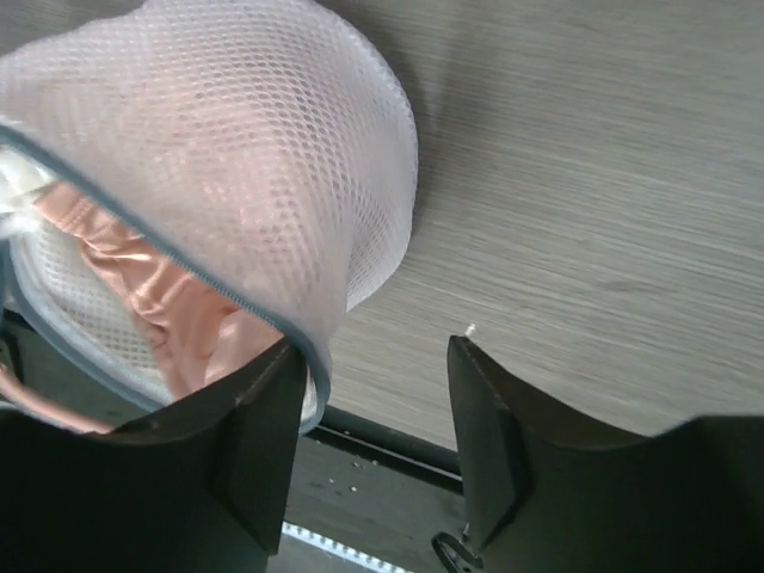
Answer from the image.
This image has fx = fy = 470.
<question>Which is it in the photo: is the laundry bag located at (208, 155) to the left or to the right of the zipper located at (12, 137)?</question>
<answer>right</answer>
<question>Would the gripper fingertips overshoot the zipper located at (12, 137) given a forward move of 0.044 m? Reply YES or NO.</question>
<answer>YES</answer>
